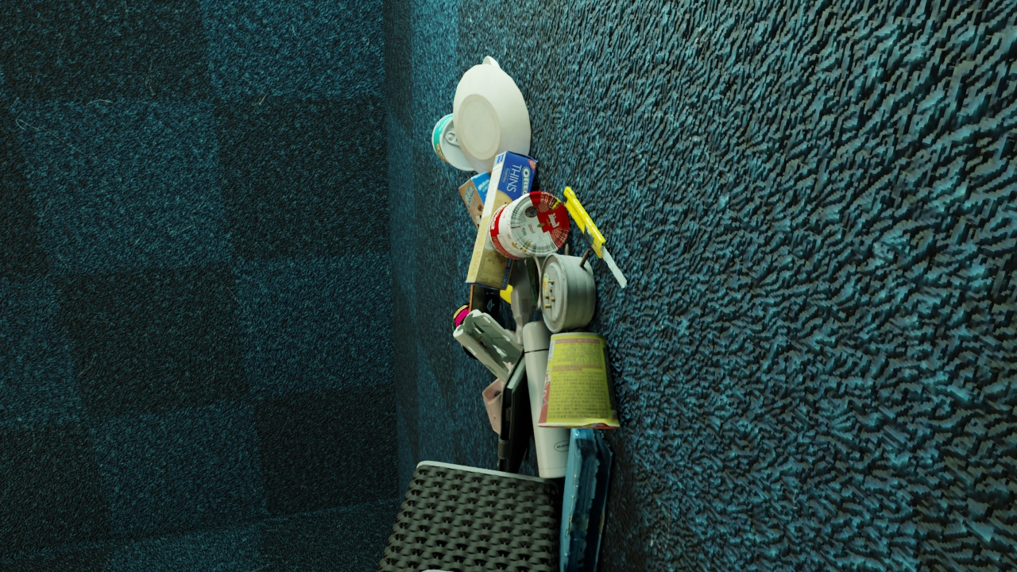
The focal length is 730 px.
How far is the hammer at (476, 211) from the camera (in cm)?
133.6
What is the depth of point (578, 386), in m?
0.84
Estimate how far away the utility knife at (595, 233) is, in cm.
89.8
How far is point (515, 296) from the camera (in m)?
1.24
